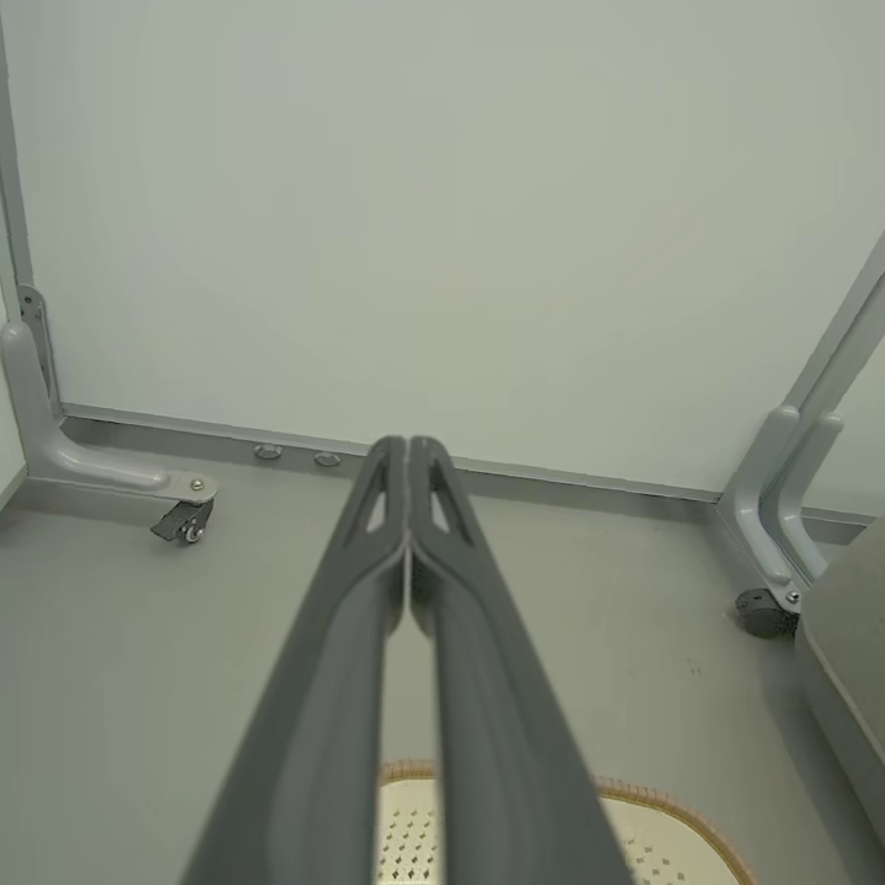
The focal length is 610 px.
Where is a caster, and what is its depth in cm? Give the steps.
Pixel: (768, 618)
Edges: (739, 595), (784, 633)
Size in pixels = sqrt((784 - 739)^2 + (633 - 595)^2) = 59 px
Actual size: about 6.7 cm
Depth = focal length * actual size / size in pixels = 610 * 6.7 / 59 = 69.3 cm
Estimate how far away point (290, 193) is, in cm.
61.4
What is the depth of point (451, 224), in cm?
63.4
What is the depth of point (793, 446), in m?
0.790
